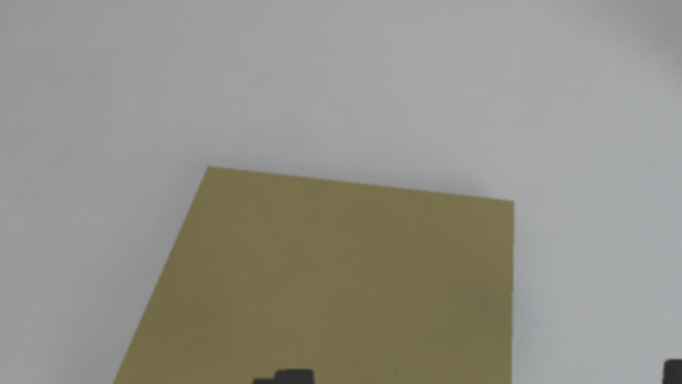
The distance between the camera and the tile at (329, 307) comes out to sixteen centimetres.
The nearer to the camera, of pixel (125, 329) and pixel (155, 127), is pixel (125, 329).
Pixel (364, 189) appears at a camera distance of nineteen centimetres.
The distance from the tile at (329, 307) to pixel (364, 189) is four centimetres.
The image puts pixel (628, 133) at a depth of twenty-one centimetres.
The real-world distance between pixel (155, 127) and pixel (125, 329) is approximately seven centimetres.
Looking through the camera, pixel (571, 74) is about twenty-three centimetres away.
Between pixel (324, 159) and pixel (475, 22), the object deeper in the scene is pixel (475, 22).
